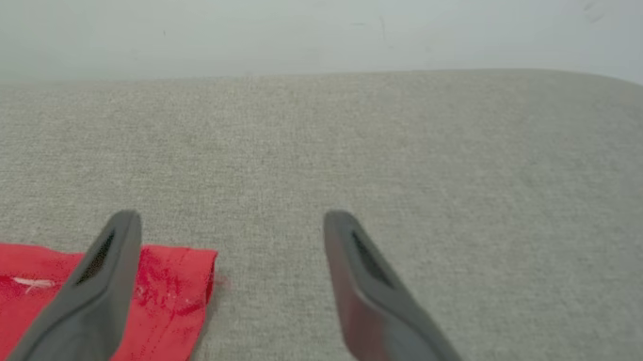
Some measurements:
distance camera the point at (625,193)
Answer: 27cm
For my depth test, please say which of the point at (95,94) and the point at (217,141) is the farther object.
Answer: the point at (95,94)
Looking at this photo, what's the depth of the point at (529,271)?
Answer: 22cm
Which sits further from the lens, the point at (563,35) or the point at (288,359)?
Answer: the point at (563,35)
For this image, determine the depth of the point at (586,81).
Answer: 38cm
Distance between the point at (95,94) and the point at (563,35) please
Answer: 48cm
